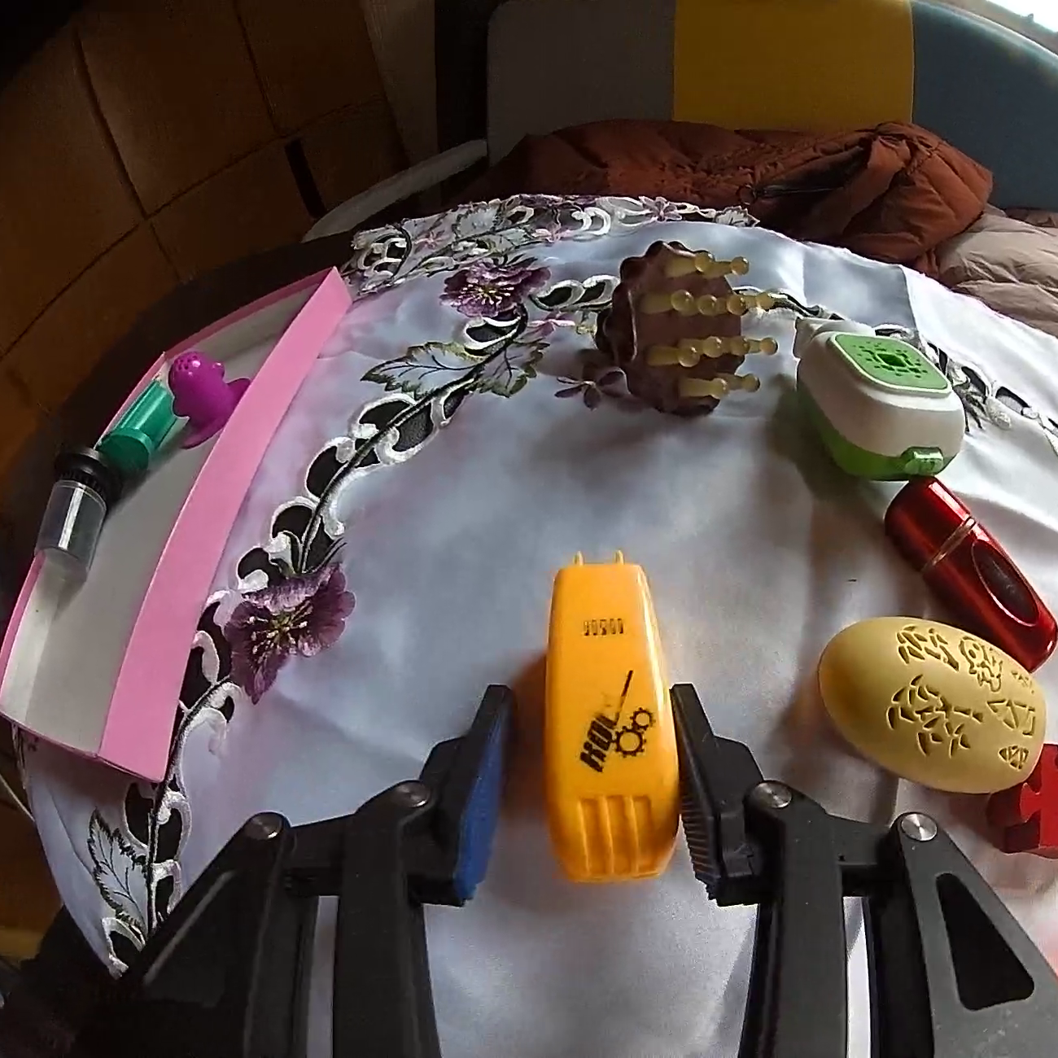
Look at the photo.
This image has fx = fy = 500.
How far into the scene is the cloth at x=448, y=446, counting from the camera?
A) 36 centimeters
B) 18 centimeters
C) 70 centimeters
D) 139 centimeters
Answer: B
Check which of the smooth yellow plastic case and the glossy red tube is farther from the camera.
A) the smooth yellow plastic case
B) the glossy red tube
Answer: B
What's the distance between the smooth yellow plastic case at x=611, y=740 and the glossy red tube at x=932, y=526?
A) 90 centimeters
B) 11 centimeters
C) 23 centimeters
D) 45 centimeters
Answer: B
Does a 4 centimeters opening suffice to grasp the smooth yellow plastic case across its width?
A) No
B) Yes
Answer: B
